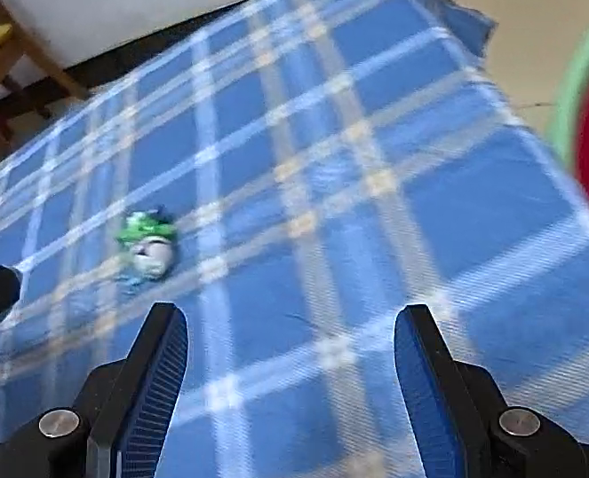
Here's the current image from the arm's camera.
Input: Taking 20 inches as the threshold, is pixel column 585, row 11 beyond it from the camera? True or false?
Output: true
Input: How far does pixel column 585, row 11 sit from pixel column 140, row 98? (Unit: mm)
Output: Approximately 1024 millimeters.
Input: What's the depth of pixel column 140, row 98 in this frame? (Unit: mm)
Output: 401 millimeters from the camera.
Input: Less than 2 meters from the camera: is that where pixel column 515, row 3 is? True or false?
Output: true
